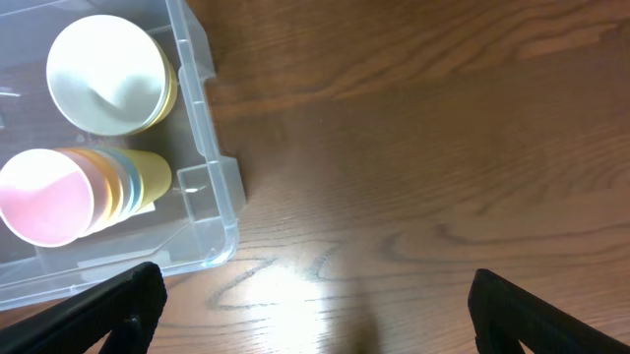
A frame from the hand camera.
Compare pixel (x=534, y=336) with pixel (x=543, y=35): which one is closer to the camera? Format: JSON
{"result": "pixel (x=534, y=336)"}
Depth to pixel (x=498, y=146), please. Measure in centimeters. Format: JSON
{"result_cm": 39.2}
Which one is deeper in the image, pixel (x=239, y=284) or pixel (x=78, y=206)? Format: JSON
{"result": "pixel (x=239, y=284)"}
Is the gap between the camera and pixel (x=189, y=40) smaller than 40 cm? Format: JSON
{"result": true}
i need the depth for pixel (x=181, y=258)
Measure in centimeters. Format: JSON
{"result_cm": 29.5}
